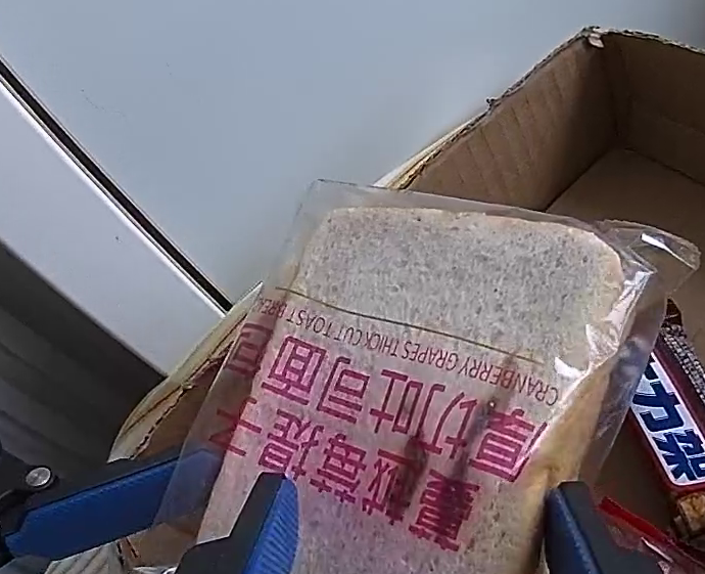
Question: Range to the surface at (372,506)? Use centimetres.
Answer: 11.2 cm.

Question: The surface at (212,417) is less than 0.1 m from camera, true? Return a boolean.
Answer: False

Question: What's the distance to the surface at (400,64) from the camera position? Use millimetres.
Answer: 277 mm.

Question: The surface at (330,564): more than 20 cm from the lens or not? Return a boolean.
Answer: False

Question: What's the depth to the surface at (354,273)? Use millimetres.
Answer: 138 mm.

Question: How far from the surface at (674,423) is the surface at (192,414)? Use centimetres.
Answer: 14.8 cm.

